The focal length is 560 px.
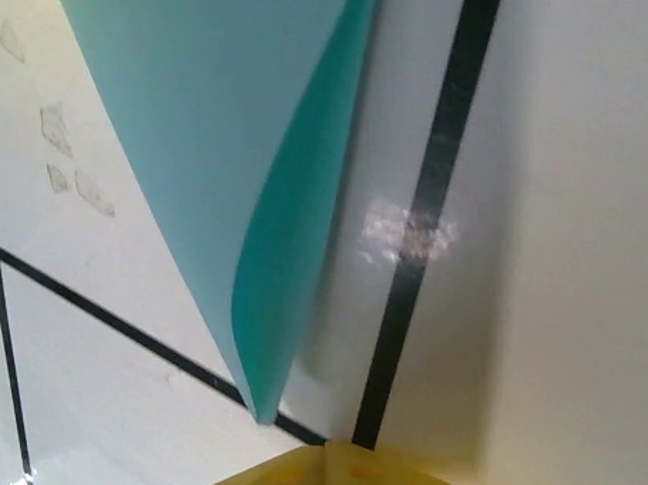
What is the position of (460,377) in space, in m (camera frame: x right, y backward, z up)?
(0.019, -0.076, -0.018)

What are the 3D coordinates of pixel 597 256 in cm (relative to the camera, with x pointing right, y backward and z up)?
(3.0, -6.2, -0.2)

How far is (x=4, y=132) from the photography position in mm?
113

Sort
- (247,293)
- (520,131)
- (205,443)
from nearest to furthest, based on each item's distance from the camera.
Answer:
(520,131) → (247,293) → (205,443)

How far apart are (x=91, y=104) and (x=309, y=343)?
0.182ft

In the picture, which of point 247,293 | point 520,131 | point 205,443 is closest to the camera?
point 520,131

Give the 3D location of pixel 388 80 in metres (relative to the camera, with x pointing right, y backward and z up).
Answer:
(0.008, -0.068, 0.019)

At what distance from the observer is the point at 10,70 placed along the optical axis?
105 mm

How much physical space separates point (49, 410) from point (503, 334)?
124 millimetres

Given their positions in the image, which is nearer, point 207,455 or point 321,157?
point 321,157

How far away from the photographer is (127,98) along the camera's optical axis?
87 mm

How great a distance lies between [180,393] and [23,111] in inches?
2.47

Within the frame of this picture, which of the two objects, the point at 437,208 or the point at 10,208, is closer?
the point at 437,208

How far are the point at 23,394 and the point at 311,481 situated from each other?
108mm

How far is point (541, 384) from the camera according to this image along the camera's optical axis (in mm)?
70

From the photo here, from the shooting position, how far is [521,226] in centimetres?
6.5

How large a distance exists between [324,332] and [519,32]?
0.160 ft

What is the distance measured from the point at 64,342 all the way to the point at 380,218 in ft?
0.293

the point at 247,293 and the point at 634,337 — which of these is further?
the point at 247,293

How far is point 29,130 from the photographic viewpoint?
0.356 feet

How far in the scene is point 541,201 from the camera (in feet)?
0.208

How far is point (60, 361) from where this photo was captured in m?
0.132

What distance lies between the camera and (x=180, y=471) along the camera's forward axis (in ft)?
0.395
